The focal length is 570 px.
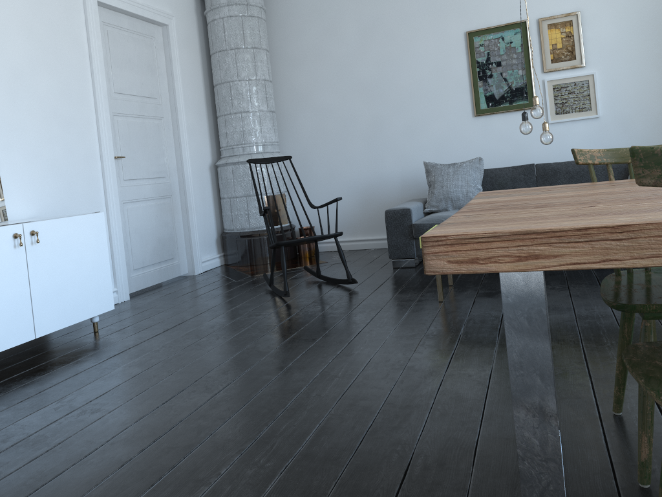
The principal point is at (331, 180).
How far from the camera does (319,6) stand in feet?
19.5

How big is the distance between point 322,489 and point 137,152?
3.86 m

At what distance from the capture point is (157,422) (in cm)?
205

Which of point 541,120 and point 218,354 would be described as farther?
point 541,120

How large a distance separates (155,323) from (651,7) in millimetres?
4744

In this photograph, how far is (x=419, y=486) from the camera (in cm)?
147

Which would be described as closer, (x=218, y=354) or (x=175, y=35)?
(x=218, y=354)

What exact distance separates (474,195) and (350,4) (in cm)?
240

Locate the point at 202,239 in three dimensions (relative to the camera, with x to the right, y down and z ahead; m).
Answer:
(-1.26, 0.57, 5.55)

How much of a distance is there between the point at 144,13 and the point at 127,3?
0.21 meters

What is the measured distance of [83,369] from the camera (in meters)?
2.78

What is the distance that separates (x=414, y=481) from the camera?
150cm

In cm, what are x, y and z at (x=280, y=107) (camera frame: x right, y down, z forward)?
(-54, -79, 614)

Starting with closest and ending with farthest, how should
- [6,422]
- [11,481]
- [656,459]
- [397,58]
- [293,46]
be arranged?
1. [656,459]
2. [11,481]
3. [6,422]
4. [397,58]
5. [293,46]

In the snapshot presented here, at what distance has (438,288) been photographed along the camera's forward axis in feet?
11.0

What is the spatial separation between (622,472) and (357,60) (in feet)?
15.8

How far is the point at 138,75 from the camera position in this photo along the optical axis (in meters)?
4.95

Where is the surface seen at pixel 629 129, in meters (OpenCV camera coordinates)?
(2.63, -0.45, 5.02)

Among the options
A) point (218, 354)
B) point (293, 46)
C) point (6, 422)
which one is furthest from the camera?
point (293, 46)

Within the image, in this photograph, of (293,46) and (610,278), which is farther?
(293,46)

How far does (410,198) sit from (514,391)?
4626 millimetres

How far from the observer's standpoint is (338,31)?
588 cm

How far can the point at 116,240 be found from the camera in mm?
4395
